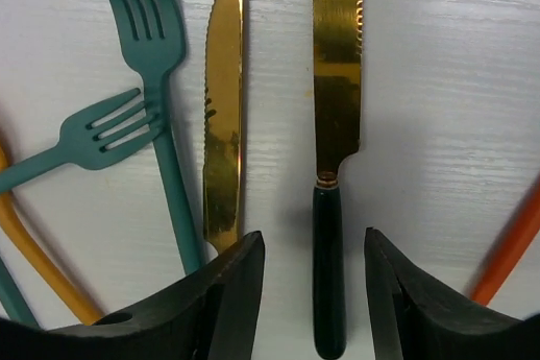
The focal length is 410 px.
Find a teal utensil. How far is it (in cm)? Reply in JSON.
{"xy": [149, 21], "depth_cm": 13.7}
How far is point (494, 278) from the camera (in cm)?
15.9
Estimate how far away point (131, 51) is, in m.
0.142
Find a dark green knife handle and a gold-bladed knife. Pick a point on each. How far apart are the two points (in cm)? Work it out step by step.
Dark green knife handle: at (327, 215), depth ≈ 15.6 cm
Gold-bladed knife: at (225, 38), depth ≈ 13.8 cm
Gap across the image ≈ 7.0 cm
Depth gap = 15.6 - 13.8 = 1.8 cm
Straight-line distance = sqrt(gap across the image^2 + depth gap^2) = sqrt(7.0^2 + 1.8^2) = 7.2 cm
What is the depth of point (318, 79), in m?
0.139
